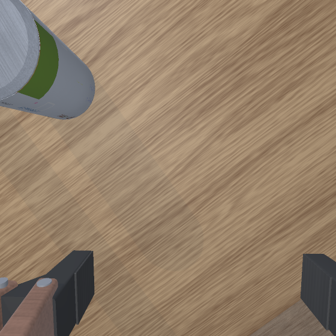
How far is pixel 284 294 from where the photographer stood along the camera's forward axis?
28.5cm

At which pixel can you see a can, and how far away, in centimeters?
(39, 68), 15.0 centimeters

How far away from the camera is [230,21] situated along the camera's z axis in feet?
0.84

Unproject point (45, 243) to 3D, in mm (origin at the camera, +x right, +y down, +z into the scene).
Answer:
(-136, 84, 277)

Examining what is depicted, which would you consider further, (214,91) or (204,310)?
(204,310)

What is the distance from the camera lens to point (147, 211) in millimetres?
275

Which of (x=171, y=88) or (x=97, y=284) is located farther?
(x=97, y=284)

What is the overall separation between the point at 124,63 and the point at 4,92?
0.14 meters

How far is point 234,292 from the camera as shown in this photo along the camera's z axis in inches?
11.20

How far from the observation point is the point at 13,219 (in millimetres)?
275

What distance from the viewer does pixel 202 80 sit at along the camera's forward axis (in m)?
0.26

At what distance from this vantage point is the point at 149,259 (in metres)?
0.28

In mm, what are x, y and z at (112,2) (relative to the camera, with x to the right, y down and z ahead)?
(-56, -168, 253)

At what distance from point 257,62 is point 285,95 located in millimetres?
45

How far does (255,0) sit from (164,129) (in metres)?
0.16

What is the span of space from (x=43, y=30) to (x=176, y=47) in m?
0.14

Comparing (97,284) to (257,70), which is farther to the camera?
(97,284)

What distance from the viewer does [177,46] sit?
25.8 cm
